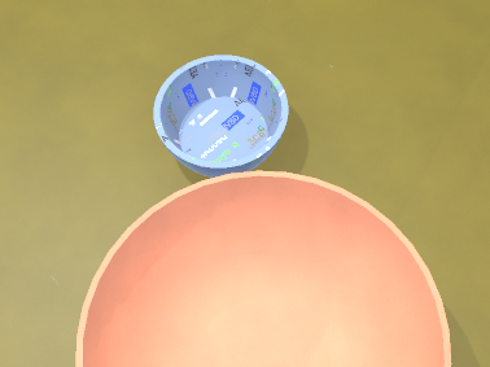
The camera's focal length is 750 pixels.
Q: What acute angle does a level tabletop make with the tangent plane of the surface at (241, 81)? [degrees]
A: 72°
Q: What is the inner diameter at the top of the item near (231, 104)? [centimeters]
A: 6.8 cm
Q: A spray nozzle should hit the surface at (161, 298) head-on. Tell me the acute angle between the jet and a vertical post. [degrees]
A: 43°
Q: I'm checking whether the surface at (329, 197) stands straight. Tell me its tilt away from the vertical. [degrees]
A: 18°
